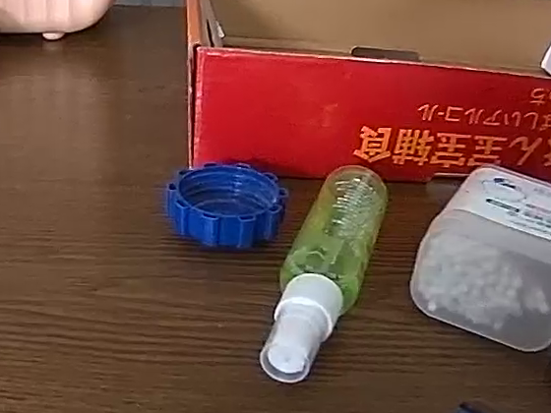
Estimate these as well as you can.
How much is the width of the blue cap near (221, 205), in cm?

Roughly 5.3 cm

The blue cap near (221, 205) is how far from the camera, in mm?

Roughly 346 mm

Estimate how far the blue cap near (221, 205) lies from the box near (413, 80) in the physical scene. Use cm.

Roughly 11.6 cm

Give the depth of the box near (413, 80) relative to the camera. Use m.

Roughly 0.356 m

